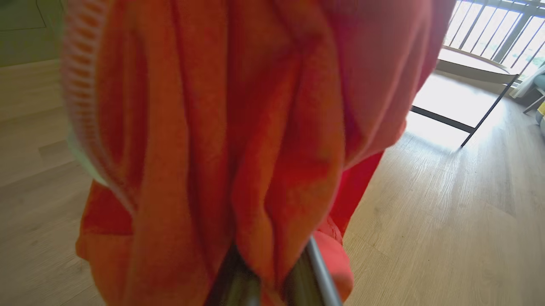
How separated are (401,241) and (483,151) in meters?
1.026

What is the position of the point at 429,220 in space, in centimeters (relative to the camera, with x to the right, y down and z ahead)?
(57.9, 25.3, 75.8)

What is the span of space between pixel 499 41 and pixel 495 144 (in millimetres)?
1935

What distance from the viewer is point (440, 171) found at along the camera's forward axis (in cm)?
100.3

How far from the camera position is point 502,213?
0.819m

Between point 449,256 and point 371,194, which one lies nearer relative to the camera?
point 449,256

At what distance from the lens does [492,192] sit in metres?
0.915

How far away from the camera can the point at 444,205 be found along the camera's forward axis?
32.45 inches

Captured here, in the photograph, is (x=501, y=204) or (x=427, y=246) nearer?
(x=427, y=246)

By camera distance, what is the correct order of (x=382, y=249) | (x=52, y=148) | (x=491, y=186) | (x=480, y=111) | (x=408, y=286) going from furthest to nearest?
(x=480, y=111) > (x=491, y=186) > (x=52, y=148) > (x=382, y=249) > (x=408, y=286)

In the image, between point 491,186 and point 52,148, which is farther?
point 491,186

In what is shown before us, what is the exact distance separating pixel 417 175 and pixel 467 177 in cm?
27.6

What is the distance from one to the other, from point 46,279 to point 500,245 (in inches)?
54.37

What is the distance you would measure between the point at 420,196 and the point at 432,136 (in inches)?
25.24

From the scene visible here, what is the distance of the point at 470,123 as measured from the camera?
4.785ft

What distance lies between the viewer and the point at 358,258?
0.621 meters

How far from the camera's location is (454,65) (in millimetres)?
853

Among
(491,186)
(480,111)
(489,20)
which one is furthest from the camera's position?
(489,20)

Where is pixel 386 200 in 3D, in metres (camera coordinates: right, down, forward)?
(0.448, 0.189, 0.817)

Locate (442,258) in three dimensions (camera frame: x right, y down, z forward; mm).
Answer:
(539, 337, 643)

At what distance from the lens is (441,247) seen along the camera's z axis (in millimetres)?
676

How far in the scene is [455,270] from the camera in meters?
0.615

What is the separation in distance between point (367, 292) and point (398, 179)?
1.776ft
